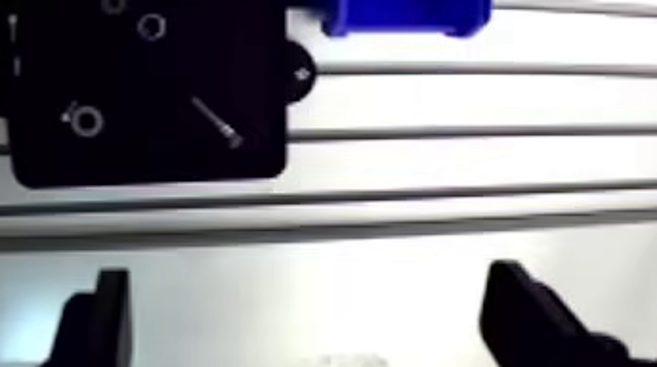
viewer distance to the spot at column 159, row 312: 56.6 centimeters
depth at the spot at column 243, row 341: 58.8 centimeters
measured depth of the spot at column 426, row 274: 59.4 centimeters
